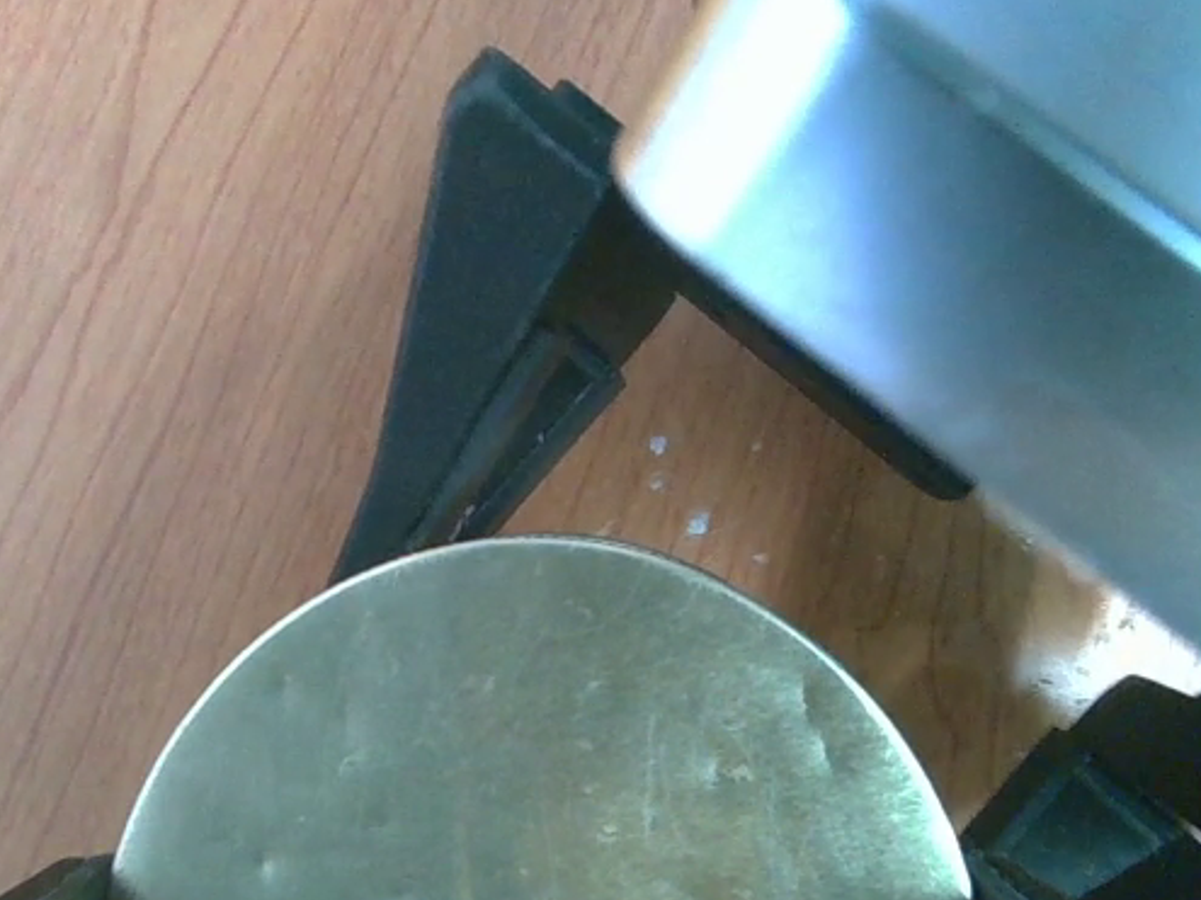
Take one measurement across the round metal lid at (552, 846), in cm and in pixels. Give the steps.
Real size ≈ 7.8 cm
Edge pixels: (122, 846), (954, 846)
Apparent size = 954 − 122 = 832 px
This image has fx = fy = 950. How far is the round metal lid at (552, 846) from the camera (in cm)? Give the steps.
Depth = focal length × real size / apparent size = 950 × 7.8 / 832 = 8.9 cm
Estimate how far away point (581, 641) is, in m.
0.092
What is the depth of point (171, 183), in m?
0.174
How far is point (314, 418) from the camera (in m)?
0.166
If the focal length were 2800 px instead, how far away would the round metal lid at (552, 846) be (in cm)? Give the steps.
Depth = focal length × real size / apparent size = 2800 × 7.8 / 832 = 26.2 cm
